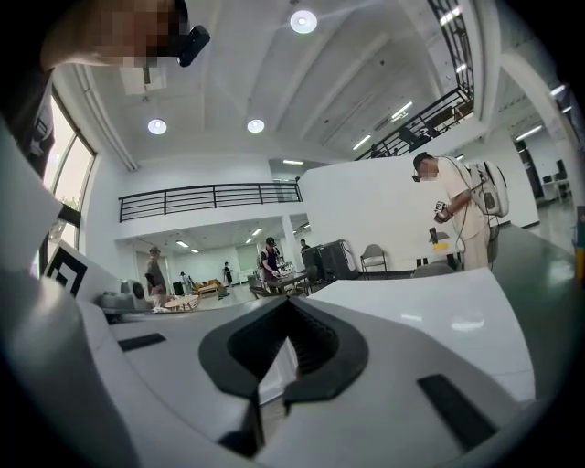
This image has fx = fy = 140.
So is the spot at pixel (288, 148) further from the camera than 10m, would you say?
No
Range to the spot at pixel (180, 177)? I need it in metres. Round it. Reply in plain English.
Its depth is about 3.6m.
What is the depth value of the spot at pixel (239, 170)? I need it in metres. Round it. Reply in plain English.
The spot at pixel (239, 170) sits about 4.6m away.
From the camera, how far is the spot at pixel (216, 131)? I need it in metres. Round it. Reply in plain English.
4.3m, roughly.
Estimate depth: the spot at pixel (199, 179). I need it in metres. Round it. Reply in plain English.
3.9m from the camera.
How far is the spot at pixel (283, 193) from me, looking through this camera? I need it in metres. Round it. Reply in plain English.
It's 5.2m away.
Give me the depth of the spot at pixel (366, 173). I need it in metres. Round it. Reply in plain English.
Around 2.8m.
